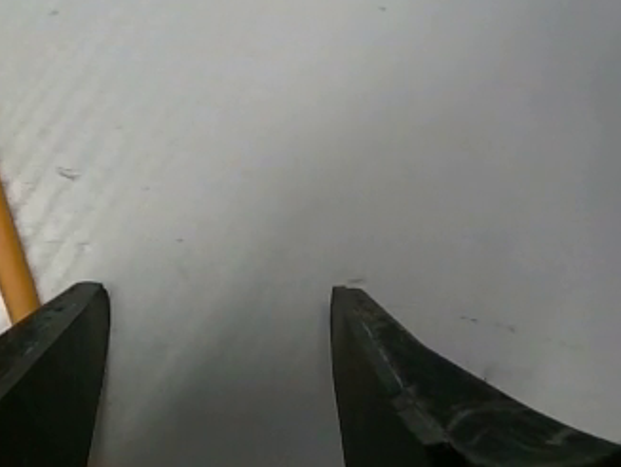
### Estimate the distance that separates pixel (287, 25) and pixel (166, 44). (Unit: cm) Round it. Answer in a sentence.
As the crow flies, pixel (287, 25) to pixel (166, 44) is 3 cm.

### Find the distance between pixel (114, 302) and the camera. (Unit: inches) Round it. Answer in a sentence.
The camera sees pixel (114, 302) at a depth of 6 in.

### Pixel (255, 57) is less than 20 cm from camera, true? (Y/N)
Y.

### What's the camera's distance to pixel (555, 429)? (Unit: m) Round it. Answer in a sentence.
Pixel (555, 429) appears at a camera distance of 0.08 m.

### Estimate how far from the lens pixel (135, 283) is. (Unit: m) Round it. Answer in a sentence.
The camera is separated from pixel (135, 283) by 0.15 m.

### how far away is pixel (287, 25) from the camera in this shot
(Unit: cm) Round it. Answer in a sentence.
In camera coordinates, pixel (287, 25) has a depth of 17 cm.

